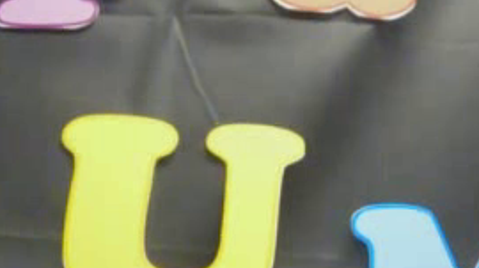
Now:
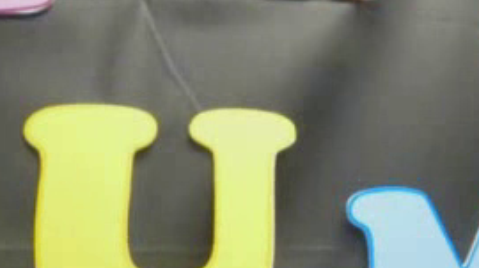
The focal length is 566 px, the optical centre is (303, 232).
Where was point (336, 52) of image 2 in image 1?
[355, 71]
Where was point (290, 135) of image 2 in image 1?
[299, 151]
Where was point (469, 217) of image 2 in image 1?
[476, 237]
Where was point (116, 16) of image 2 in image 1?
[151, 33]
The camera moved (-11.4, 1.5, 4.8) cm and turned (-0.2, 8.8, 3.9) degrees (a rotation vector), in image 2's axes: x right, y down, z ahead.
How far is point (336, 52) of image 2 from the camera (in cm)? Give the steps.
Match in image 1: (355, 71)
Lens distortion: too large to triangulate
Estimated depth ≈ 79.4 cm
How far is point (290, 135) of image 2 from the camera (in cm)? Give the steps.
Match in image 1: (299, 151)
Lens distortion: too large to triangulate
Estimated depth ≈ 74.6 cm
